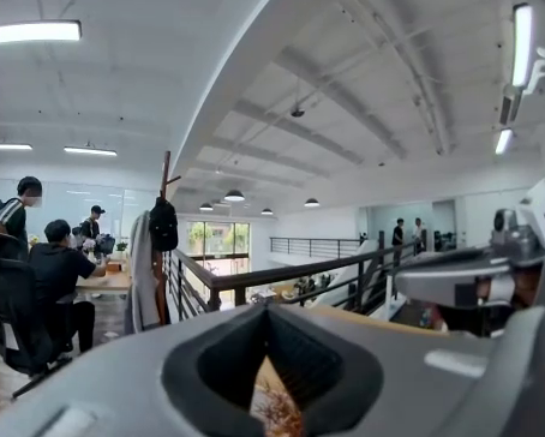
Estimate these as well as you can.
Please report how much more distance separates the camera from point (317, 244) than from point (394, 76). Report lengths in cm. Leave out the unit. -> 425
For this photo, is point (408, 304) or point (310, 157) closer to the camera? -> point (408, 304)
For this photo, is point (241, 204) or point (235, 87) closer to the camera? -> point (235, 87)
Point (407, 197) — depth (cm)? Leave out the unit. -> 506
